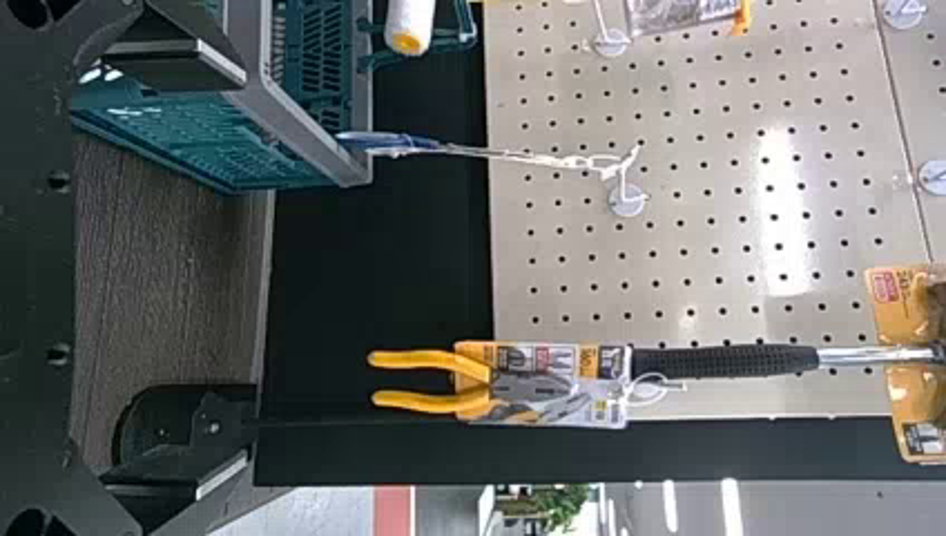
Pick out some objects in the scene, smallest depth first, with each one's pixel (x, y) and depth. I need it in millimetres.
- teal plastic basket: [201, 137]; 381 mm
- white pegboard: [773, 166]; 468 mm
- white pegboard hook: [625, 199]; 475 mm
- white pegboard hook: [610, 43]; 511 mm

